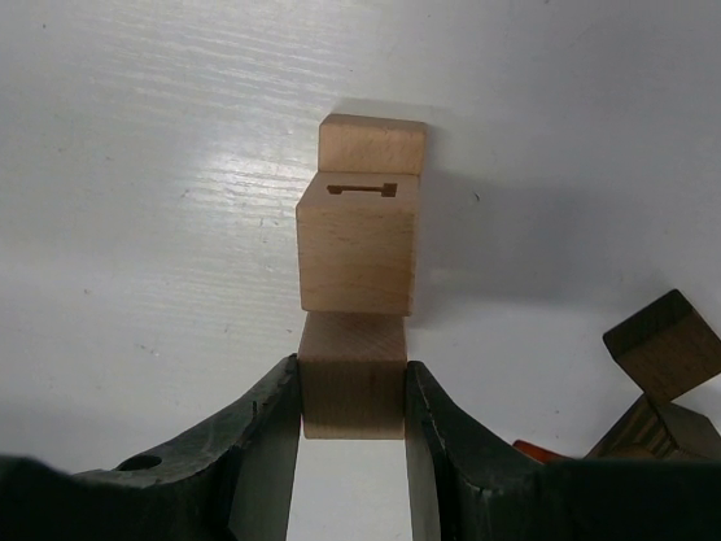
1. Looking through the camera, which side of the dark brown cube near (665, 347) does the light tan cube near (354, 217) not sit on, right or left?
right
2. Turn this picture upside down. Is the light tan cube near (354, 217) then on the left or right of the dark brown cube near (665, 347)?
right
